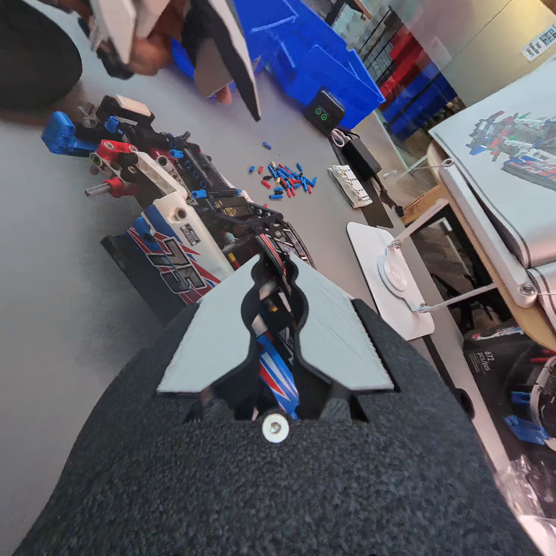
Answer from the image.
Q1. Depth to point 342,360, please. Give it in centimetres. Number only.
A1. 7.1

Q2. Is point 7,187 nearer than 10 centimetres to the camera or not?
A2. No.

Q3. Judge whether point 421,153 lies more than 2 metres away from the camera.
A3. Yes.

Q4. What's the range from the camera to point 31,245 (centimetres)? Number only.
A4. 16.6

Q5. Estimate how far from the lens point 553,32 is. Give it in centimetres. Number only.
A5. 253.5

